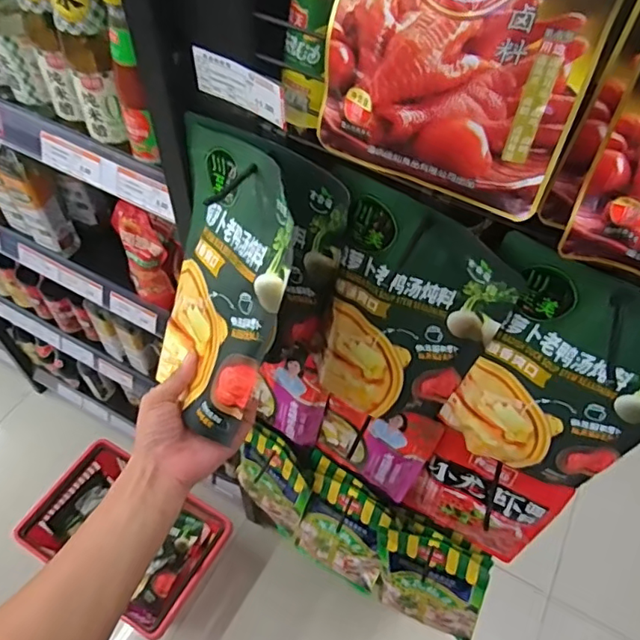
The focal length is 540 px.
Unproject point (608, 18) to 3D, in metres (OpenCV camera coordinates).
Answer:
(0.135, -0.140, 0.253)

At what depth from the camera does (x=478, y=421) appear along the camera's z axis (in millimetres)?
536

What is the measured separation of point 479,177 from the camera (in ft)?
1.044

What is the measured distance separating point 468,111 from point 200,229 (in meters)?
0.323

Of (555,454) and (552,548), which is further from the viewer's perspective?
(552,548)

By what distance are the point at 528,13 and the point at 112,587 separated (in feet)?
1.551

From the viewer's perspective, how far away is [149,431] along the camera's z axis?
0.497 meters

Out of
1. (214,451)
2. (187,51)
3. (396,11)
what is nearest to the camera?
(396,11)

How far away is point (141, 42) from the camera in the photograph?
17.66 inches

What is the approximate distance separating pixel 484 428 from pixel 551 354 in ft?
0.382

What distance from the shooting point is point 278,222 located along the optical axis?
0.439m

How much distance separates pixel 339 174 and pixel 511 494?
457 millimetres

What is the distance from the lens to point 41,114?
666 millimetres

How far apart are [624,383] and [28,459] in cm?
168.8

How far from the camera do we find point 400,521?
0.889 m

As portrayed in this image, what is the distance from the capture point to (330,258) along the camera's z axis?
50.9 centimetres

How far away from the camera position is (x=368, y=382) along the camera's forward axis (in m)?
0.564

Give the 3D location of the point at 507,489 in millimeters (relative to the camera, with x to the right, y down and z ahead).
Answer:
(229, 207, 652)

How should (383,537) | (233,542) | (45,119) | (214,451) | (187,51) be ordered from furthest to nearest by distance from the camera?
(233,542) → (383,537) → (45,119) → (214,451) → (187,51)

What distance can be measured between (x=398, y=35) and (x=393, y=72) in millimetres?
18

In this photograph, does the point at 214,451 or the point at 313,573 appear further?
the point at 313,573

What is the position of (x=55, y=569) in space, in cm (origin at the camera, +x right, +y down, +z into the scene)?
(-21.0, 19.9, 43.0)
